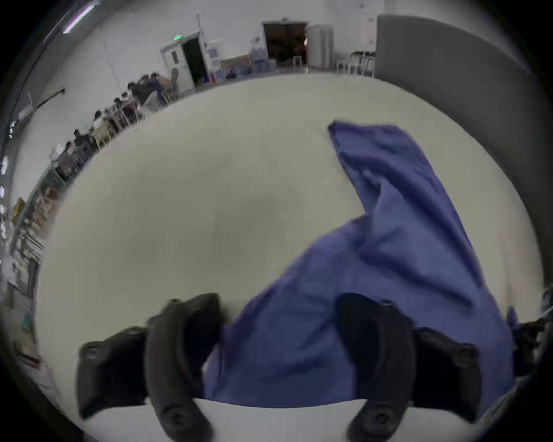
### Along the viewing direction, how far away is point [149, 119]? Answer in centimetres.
54.1 cm

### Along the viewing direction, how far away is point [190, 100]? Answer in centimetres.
55.0 cm

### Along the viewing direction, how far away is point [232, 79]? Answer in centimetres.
375.2 cm

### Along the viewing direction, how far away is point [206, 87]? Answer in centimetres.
371.8 cm

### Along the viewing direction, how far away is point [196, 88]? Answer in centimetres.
402.4 cm

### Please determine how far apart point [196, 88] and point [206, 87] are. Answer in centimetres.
75.2 cm

